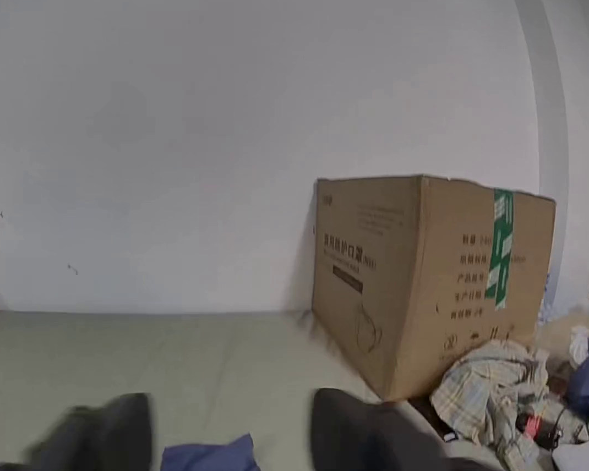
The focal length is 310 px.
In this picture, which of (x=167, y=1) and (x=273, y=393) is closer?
(x=273, y=393)

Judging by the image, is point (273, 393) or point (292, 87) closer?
point (273, 393)

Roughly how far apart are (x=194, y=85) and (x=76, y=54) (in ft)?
1.554

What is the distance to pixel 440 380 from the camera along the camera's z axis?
0.662 meters

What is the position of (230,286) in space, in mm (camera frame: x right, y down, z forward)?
(-228, 184, 1093)

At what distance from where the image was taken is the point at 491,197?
0.620m

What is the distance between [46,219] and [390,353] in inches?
46.01

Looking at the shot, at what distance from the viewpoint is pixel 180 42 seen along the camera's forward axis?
91.9cm

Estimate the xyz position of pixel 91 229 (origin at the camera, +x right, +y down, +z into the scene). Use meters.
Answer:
(-0.702, -0.030, 0.932)

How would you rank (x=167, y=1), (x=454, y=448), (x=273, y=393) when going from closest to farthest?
1. (x=454, y=448)
2. (x=273, y=393)
3. (x=167, y=1)

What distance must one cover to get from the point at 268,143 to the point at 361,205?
1.395 feet

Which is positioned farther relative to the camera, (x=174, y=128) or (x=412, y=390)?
(x=174, y=128)

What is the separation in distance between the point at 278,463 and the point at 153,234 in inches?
32.53

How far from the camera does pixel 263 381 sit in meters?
0.691

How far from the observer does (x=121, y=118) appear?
91.0cm

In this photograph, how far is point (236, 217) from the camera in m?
1.064

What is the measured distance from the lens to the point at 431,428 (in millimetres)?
533

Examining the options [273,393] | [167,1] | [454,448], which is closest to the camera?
[454,448]

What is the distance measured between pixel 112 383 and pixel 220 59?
105.2 centimetres

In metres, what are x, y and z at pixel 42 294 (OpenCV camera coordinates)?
(-0.942, 0.215, 0.902)

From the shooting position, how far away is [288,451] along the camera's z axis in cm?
47.0

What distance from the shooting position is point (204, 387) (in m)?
0.638

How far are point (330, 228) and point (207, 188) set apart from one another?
1.417 ft
